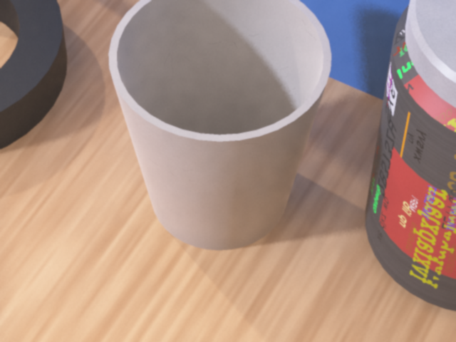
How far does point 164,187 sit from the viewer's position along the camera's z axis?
505mm

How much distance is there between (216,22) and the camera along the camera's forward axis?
52.3 centimetres

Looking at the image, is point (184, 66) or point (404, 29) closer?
point (404, 29)

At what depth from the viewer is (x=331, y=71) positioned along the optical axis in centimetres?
59.3

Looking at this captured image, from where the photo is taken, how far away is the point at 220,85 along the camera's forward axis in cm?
54.7

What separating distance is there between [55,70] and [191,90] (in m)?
0.069

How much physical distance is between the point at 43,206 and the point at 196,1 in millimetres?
113

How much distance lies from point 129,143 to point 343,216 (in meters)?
0.101

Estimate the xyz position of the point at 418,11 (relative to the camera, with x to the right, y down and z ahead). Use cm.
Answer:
(6.5, -5.5, 44.0)

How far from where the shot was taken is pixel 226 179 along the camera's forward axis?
0.484 m

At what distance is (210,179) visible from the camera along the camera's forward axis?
48.5 cm

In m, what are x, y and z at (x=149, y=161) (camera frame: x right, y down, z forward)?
(-0.030, -0.004, 0.495)

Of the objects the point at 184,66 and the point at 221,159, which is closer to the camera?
the point at 221,159

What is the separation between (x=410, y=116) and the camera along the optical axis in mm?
451

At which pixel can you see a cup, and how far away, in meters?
(219, 93), 0.550 meters

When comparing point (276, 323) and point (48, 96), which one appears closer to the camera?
point (276, 323)

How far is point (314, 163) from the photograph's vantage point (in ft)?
1.859

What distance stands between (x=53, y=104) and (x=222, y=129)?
8.1 cm
